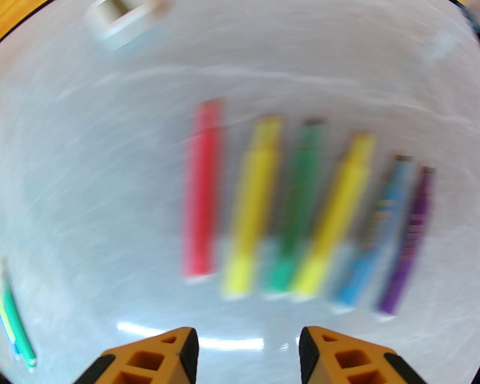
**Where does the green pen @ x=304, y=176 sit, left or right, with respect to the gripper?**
Right

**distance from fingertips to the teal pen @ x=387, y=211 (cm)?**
13.0 cm

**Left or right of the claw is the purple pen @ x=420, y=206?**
Right

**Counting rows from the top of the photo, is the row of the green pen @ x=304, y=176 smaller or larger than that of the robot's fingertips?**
Smaller

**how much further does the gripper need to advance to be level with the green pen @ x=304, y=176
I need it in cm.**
8.8 cm

